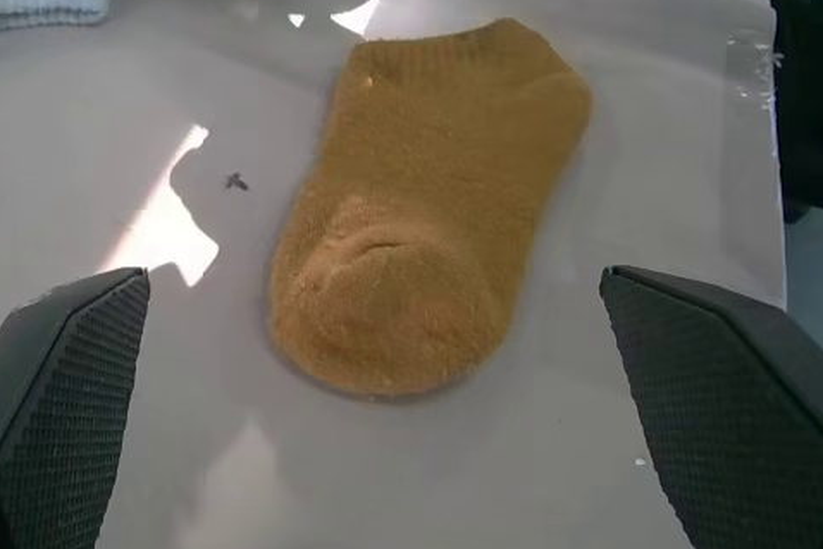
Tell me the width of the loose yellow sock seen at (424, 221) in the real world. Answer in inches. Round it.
My estimate is 3 in.
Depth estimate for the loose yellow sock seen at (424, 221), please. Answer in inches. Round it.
Its depth is about 8 in.
